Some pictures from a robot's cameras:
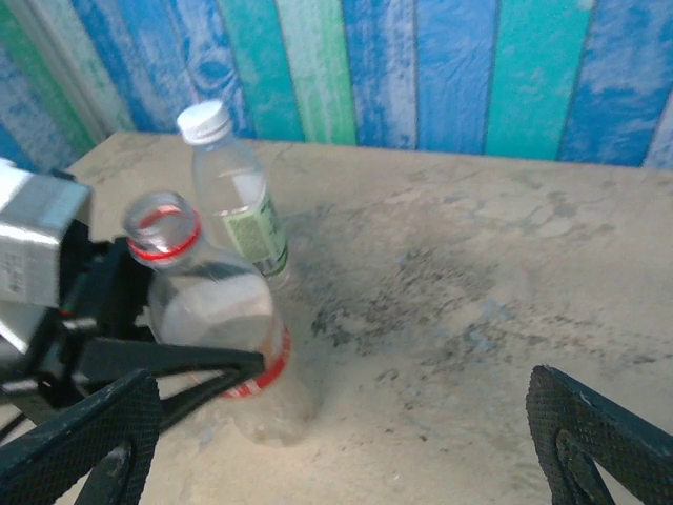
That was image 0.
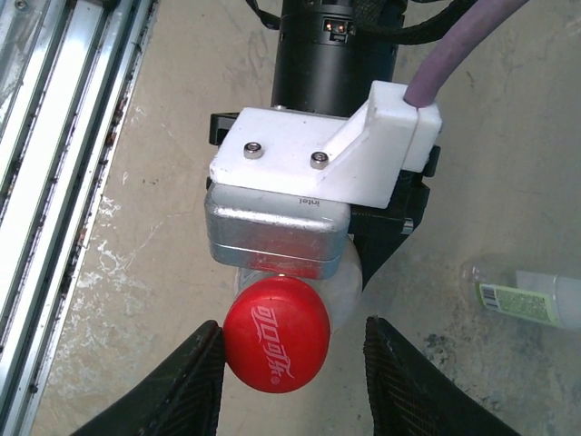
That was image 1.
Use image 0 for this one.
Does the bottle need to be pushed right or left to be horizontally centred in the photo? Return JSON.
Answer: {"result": "right"}
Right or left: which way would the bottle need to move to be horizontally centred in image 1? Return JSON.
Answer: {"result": "left"}
